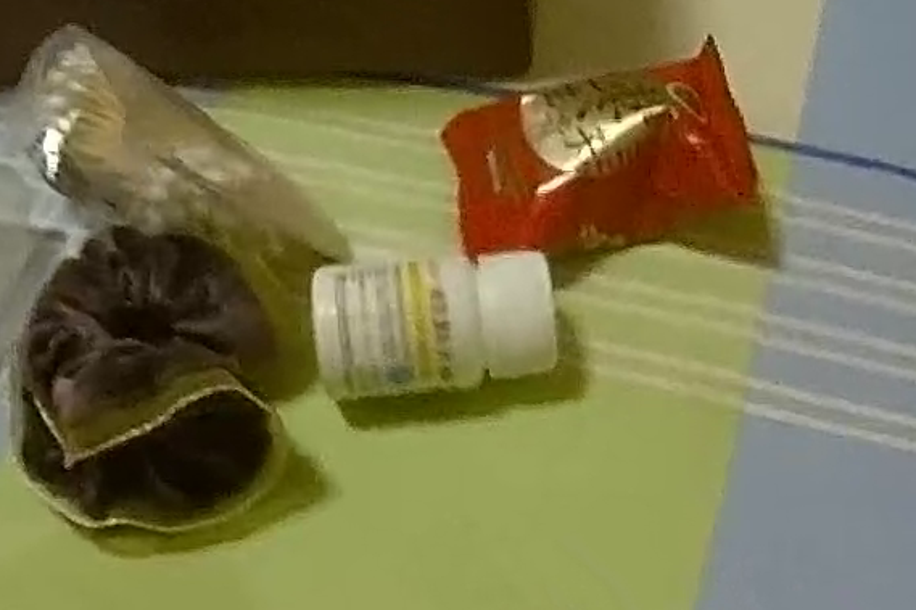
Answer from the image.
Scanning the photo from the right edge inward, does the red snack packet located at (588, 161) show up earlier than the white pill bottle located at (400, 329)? Yes.
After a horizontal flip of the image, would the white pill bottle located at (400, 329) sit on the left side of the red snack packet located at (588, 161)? No.
